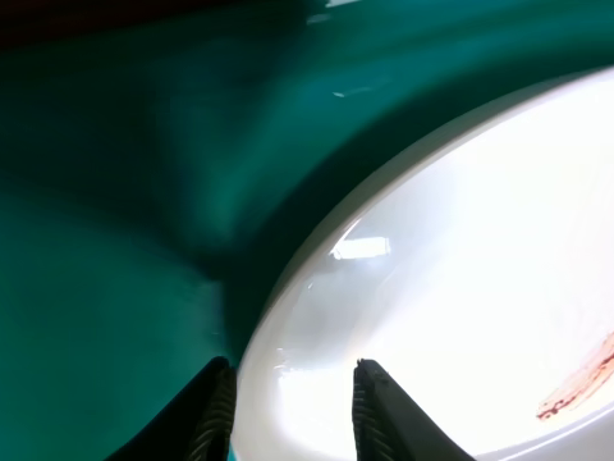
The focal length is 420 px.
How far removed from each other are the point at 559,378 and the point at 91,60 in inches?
7.24

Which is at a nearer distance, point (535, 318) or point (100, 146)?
point (100, 146)

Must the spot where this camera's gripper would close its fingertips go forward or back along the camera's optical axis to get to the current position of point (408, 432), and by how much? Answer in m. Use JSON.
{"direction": "back", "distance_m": 0.033}

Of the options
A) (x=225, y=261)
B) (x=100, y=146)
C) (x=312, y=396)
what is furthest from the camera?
(x=312, y=396)

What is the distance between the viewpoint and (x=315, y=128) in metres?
0.090

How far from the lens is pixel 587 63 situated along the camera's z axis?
94 millimetres

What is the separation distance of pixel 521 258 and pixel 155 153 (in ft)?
0.339

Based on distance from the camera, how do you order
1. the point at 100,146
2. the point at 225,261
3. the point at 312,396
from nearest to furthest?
the point at 100,146 → the point at 225,261 → the point at 312,396

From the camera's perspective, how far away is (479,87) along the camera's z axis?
3.64 inches

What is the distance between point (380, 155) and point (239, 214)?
0.036 metres

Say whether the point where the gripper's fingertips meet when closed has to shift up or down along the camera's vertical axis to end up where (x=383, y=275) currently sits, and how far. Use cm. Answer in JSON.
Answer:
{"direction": "up", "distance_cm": 2.2}

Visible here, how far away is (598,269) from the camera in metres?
0.131

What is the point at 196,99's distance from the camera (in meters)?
0.083

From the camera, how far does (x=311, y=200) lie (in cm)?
10.0

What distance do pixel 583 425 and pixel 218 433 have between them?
0.181 metres

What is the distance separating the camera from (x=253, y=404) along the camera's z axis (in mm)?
126

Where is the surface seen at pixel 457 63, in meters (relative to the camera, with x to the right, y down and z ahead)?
(0.032, -0.035, 0.088)

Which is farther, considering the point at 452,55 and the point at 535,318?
the point at 535,318

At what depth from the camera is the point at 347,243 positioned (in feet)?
0.346

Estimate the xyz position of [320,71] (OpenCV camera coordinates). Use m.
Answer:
(0.003, -0.032, 0.084)

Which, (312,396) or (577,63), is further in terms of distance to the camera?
(312,396)

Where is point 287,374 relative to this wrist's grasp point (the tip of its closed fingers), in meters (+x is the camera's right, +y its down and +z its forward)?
(-0.003, 0.009, 0.029)

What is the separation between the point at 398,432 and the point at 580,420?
167 millimetres

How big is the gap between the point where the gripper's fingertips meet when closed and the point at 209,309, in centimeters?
3.2

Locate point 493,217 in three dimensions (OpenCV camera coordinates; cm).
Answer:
(4.9, -0.4, 11.1)

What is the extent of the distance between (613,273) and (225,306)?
0.400ft

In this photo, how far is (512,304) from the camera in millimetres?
132
